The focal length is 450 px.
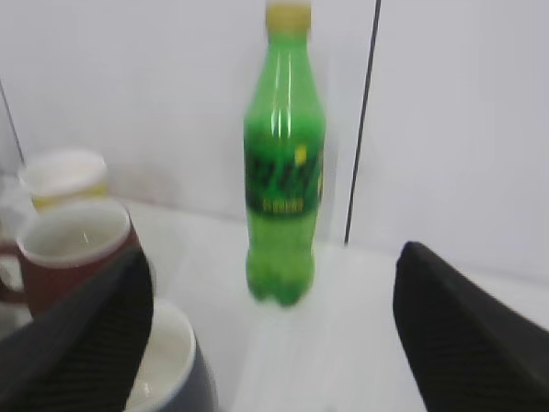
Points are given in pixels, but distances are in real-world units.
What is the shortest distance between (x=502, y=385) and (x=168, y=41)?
0.45 metres

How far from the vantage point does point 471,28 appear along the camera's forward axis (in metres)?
0.35

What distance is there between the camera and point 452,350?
0.291 feet

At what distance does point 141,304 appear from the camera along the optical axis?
114 mm

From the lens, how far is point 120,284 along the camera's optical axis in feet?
0.33

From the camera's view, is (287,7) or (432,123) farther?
(432,123)

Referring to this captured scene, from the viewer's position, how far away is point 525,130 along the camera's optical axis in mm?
373

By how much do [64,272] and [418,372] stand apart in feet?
0.96

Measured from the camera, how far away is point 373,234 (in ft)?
1.55

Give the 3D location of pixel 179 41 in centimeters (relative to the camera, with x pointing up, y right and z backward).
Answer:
(16.3, -9.4, -44.5)

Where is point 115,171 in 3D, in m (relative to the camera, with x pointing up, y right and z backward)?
(0.044, -0.202, -0.577)

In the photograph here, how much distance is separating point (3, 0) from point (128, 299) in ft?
1.75

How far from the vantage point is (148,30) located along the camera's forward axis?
45.1cm

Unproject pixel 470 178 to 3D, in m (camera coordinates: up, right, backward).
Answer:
(0.025, 0.179, -0.411)

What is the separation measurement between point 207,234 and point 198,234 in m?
0.01

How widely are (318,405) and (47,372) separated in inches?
11.45

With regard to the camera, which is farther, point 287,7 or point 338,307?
point 338,307

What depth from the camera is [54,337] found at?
8.0cm

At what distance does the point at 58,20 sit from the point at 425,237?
17.71 inches

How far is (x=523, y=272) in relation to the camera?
0.44 metres
